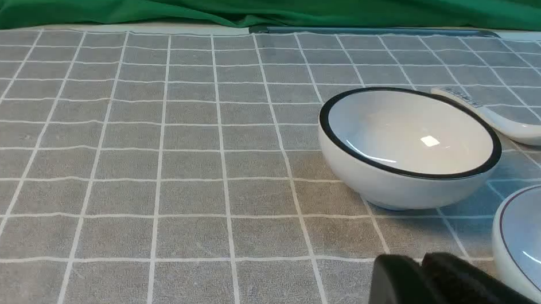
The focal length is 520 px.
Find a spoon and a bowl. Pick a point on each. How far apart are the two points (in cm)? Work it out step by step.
Spoon: at (536, 135), depth ~ 40.9 cm
Bowl: at (411, 149), depth ~ 36.7 cm
Offset in the image plane ~ 11.4 cm
Depth offset = 40.9 - 36.7 = 4.2 cm
Straight-line distance = sqrt(offset in the image plane**2 + depth offset**2) = sqrt(11.4**2 + 4.2**2) = 12.1 cm
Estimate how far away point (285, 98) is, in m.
0.472
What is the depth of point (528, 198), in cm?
31.7
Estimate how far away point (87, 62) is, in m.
0.517
